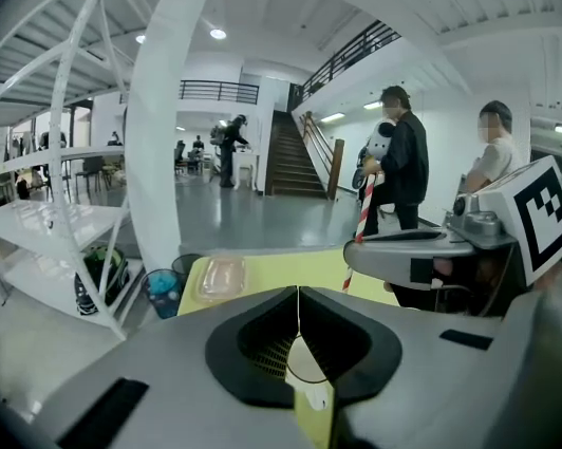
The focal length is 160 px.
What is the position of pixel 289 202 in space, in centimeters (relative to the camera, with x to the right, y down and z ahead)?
(15.6, -39.1, 279.5)

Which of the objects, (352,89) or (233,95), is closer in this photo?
(352,89)

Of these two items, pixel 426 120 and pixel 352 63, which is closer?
pixel 426 120

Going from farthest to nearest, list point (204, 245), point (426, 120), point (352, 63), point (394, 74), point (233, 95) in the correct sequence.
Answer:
point (233, 95)
point (352, 63)
point (426, 120)
point (394, 74)
point (204, 245)

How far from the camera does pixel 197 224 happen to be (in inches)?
66.33

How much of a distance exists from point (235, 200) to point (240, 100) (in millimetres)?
5324

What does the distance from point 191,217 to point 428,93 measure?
14.712 ft

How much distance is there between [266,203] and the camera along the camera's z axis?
8.560ft

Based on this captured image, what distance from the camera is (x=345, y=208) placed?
2.739 m

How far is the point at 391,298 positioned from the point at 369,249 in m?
0.448

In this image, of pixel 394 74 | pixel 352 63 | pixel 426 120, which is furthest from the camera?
pixel 352 63

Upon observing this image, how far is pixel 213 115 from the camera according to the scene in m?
5.287

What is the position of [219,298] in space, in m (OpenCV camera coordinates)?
(-0.142, 0.170, 0.347)

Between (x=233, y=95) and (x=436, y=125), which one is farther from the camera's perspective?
(x=233, y=95)

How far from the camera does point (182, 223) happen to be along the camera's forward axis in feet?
5.479

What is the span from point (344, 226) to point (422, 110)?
2.834 meters

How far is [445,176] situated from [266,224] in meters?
2.991

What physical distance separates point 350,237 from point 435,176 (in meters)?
2.101

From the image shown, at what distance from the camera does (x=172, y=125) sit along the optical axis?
0.832 metres

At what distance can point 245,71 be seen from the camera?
206.38 inches

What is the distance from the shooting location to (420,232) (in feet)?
0.389

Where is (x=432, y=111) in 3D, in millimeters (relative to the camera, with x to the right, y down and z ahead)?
(2726, -1999, 1702)

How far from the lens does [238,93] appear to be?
16.809ft
